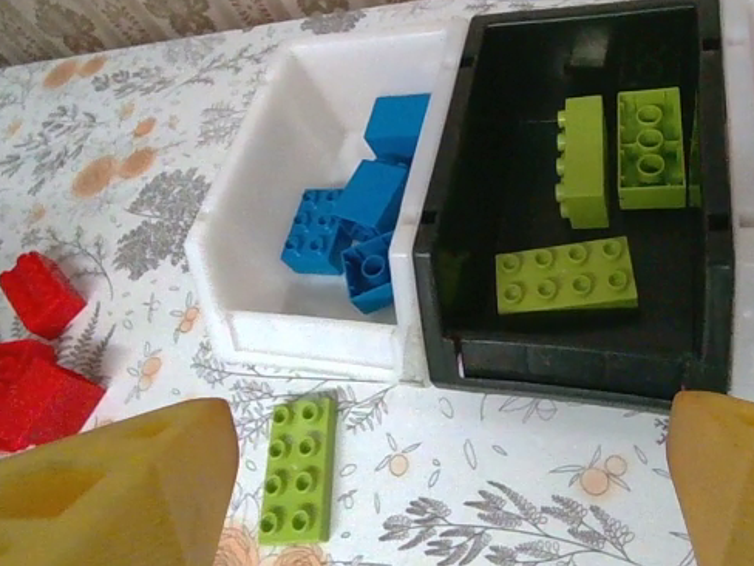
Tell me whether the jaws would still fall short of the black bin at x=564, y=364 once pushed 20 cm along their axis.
No.
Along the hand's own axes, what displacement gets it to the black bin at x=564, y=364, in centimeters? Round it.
5 cm right, 9 cm down and 12 cm forward.
